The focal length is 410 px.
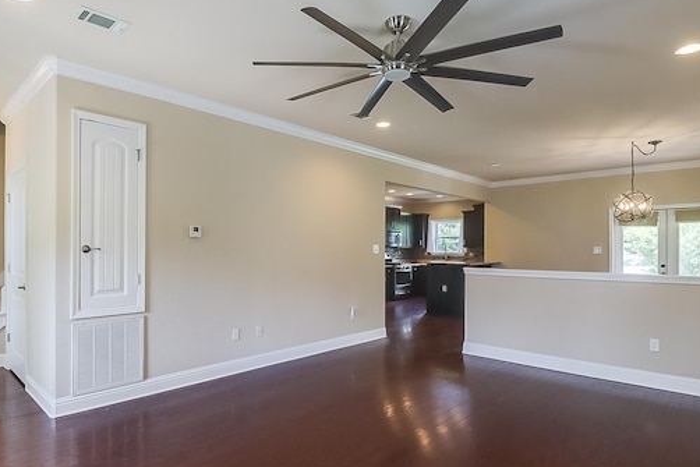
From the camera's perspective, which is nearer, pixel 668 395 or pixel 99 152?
pixel 99 152

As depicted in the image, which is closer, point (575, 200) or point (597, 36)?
point (597, 36)

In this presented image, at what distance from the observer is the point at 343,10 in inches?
100.0

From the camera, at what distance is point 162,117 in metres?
3.73

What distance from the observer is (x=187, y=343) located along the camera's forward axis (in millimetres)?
3818

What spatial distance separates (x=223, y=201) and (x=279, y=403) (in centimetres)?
206

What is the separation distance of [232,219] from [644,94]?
407cm

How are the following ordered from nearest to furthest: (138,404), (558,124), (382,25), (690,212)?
1. (382,25)
2. (138,404)
3. (558,124)
4. (690,212)

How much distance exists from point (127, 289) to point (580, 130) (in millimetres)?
5342

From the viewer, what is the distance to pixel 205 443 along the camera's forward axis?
2.69m

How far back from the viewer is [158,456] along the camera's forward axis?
249cm

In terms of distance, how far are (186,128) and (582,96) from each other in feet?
12.3

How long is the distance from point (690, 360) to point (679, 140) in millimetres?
3149

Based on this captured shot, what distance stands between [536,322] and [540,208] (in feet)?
14.0

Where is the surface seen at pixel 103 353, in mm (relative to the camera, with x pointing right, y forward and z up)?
(-2078, 3247, -1011)

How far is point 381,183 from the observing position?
6210 mm

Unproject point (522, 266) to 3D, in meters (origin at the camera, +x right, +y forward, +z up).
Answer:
(3.50, 8.82, -0.71)

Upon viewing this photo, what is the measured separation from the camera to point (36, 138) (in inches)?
136

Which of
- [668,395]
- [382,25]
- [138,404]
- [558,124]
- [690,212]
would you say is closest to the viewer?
[382,25]

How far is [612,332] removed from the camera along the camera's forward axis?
453 centimetres

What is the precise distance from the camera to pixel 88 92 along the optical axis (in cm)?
327

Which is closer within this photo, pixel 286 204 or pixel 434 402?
pixel 434 402

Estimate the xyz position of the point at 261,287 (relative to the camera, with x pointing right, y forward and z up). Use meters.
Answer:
(-1.00, 4.51, -0.61)
